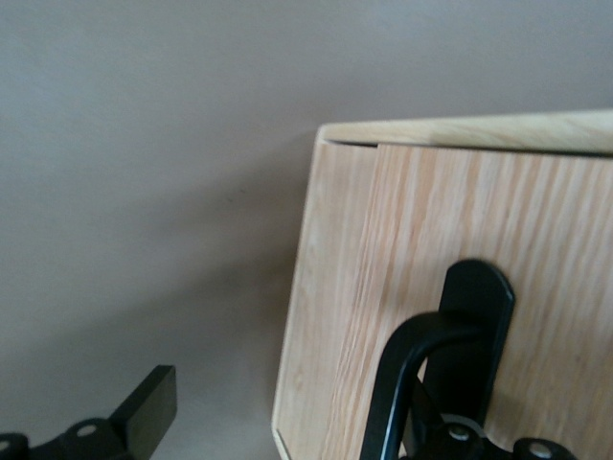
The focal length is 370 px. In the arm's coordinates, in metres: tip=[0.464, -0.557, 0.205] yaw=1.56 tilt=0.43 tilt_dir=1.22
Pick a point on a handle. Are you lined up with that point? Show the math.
Handle: pixel (402, 375)
Going straight down, the gripper lands at: (207, 232)
Error right in the picture: about 0.029 m
Error up in the picture: about 0.013 m (measured parallel to the ground, though from here the point appears below the landing spot)
Picture right, in the arm's axes = (cos(yaw), sin(yaw)) = (cos(1.56), sin(1.56)) = (0.011, 1.000)
Picture up, in the arm's axes = (-sin(yaw), cos(yaw)) = (-1.000, 0.011)
Move = error right * picture right + error up * picture up = 0.029 * (0.011, 1.000) + 0.013 * (-1.000, 0.011) = (-0.013, 0.029) m
Target = tip + move = (0.464, -0.557) + (-0.013, 0.029) = (0.451, -0.528) m
Length of the move = sqrt((-0.013)^2 + 0.029^2) = 0.032 m
Lined up (within 0.02 m)? 0.032 >= 0.02, so no
